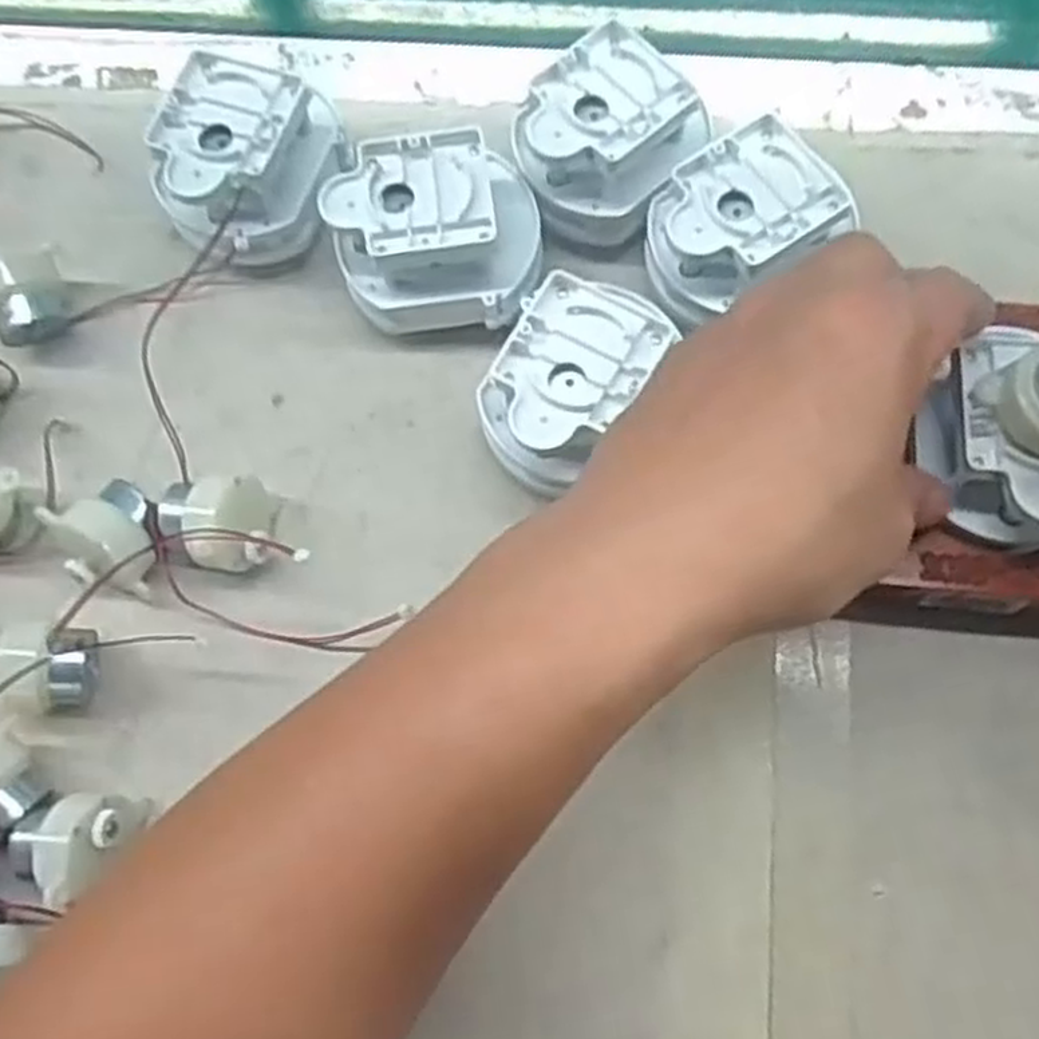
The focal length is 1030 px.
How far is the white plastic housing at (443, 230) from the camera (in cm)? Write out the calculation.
Opposite edges: (321, 216), (540, 216)
True span ≈ 7.6 cm
Apparent span = 540 - 321 = 219 px
Distance = focal length × true span / apparent span = 1030 × 7.6 / 219 = 35.7 cm
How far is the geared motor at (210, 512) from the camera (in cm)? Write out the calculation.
Opposite edges: (157, 508), (281, 508)
True span ≈ 4.1 cm
Apparent span = 281 - 157 = 124 px
Distance = focal length × true span / apparent span = 1030 × 4.1 / 124 = 34.1 cm
